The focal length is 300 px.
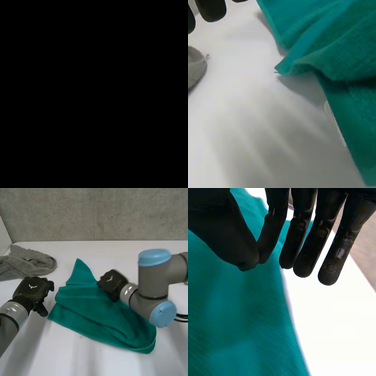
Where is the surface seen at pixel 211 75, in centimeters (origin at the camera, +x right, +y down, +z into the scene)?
(-9.1, -2.4, 38.7)

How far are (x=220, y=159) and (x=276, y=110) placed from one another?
0.064m

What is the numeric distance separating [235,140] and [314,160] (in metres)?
0.085

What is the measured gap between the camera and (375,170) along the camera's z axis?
0.183m

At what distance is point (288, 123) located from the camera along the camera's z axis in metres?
0.256

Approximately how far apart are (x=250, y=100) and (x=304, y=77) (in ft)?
0.197

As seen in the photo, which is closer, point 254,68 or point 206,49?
point 254,68

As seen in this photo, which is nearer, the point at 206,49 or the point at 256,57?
the point at 256,57

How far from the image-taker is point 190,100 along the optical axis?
0.364 m

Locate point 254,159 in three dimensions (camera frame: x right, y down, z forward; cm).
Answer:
(-2.2, 5.1, 24.5)

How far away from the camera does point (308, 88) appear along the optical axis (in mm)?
276

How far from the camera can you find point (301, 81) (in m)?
0.287

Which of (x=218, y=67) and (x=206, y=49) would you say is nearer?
(x=218, y=67)

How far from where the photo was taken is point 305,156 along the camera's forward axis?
0.726 ft

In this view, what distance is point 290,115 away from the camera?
26.2 centimetres

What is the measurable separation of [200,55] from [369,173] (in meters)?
0.301

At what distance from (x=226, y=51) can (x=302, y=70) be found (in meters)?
0.178

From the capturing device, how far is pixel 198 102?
0.352 m

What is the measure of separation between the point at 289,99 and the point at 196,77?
153mm

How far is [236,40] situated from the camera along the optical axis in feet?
1.430

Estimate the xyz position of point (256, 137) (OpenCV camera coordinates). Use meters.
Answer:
(-0.022, 0.037, 0.262)
